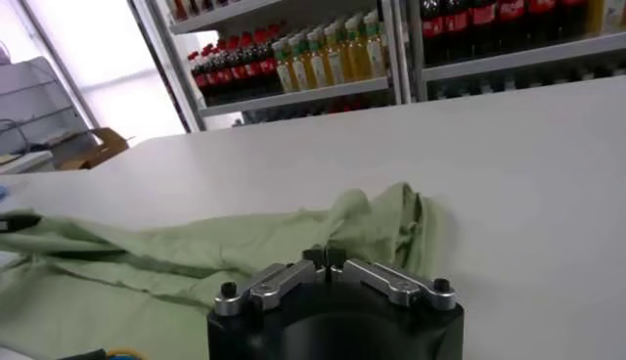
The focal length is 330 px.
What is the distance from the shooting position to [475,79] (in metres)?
1.193

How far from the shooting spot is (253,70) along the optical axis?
4.252 ft

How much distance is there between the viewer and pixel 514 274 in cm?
24.6

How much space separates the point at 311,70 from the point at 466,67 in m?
0.534

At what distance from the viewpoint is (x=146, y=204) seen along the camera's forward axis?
54.4cm

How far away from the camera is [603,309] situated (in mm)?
208

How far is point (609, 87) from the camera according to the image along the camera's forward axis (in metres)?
0.453

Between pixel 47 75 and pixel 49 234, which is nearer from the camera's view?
pixel 49 234

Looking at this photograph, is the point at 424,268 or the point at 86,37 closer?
the point at 424,268

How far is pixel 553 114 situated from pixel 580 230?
23.6cm

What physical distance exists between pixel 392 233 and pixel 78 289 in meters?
0.360

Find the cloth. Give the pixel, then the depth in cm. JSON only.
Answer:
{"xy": [197, 249], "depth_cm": 34.8}

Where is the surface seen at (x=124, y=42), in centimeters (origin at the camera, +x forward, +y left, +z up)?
(231.1, 137.8, 101.4)

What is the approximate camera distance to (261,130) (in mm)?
713

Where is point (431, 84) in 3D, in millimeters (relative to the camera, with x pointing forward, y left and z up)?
(1221, -436, 375)

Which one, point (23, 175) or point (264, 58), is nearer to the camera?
point (23, 175)

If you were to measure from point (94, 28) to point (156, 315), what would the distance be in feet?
9.205

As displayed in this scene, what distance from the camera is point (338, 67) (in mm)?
1164
